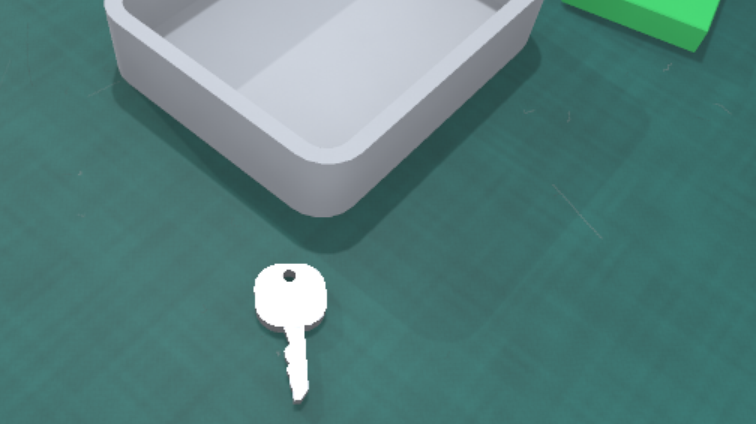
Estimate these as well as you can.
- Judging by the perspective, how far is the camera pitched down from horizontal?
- Approx. 54 deg.
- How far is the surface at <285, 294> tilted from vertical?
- Approx. 90 deg.
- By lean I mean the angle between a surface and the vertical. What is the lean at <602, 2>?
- Approx. 0 deg.
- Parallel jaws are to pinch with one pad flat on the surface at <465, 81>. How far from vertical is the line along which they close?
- Approx. 90 deg.
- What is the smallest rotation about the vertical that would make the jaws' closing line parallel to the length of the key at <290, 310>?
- Approx. 85 deg.
